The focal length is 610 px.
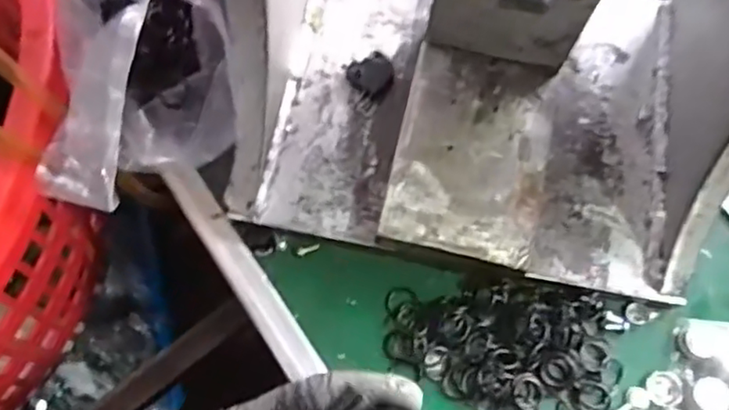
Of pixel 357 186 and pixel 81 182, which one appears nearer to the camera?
pixel 81 182

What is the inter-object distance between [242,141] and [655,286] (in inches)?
9.40

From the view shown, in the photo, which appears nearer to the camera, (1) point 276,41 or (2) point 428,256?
(1) point 276,41

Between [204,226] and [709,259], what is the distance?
293mm

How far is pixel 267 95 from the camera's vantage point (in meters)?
0.321

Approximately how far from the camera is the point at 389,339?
0.341 m

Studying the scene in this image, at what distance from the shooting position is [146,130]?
13.34 inches

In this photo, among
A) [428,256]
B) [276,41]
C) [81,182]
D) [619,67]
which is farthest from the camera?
[619,67]

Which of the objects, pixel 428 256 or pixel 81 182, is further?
pixel 428 256

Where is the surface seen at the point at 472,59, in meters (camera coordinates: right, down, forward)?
(0.064, -0.086, 0.361)

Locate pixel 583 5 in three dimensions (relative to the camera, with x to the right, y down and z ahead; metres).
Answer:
(0.108, -0.098, 0.303)

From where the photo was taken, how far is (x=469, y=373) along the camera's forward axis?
329mm

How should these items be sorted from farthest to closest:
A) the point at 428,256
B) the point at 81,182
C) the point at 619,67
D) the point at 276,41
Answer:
the point at 619,67 → the point at 428,256 → the point at 276,41 → the point at 81,182

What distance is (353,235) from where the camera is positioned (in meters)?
0.346

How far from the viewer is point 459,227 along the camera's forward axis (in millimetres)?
328

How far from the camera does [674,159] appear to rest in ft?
1.153

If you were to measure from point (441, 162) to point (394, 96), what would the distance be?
0.193 ft

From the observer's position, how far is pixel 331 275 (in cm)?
35.1

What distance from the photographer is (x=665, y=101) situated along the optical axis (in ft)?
1.227

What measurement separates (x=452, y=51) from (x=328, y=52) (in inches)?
3.03

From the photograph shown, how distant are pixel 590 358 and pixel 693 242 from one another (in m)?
0.082

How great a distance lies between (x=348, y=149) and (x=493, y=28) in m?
0.106

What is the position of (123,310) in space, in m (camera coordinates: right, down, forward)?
(-0.304, 0.133, 0.778)
